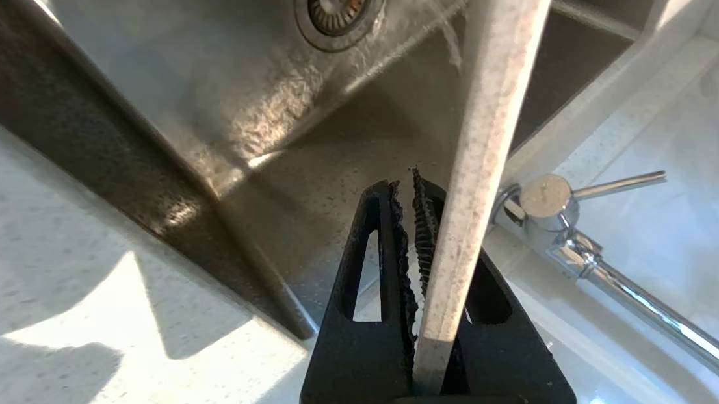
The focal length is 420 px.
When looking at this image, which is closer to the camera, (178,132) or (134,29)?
(134,29)

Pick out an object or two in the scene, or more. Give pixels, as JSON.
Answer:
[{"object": "board", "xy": [470, 188]}]

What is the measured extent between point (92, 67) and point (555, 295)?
48.1cm

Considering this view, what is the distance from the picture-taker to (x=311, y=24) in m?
0.431

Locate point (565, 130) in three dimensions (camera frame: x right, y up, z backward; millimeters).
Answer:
(228, 79, -459)

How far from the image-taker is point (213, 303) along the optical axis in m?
0.234

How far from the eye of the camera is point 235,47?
0.392 metres

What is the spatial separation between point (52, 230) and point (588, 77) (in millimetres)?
504

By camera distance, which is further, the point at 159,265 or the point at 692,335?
the point at 692,335

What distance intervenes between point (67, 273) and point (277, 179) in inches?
12.35

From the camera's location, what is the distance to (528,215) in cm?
38.4

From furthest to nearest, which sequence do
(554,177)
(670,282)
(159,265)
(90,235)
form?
(670,282)
(554,177)
(159,265)
(90,235)

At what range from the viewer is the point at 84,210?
0.500 feet

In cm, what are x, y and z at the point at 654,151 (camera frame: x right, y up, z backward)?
(36.6, 6.4, -50.9)

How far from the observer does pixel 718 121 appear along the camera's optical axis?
0.517 metres

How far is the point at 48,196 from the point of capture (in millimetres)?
140

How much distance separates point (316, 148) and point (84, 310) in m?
0.330

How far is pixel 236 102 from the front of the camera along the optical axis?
16.72 inches
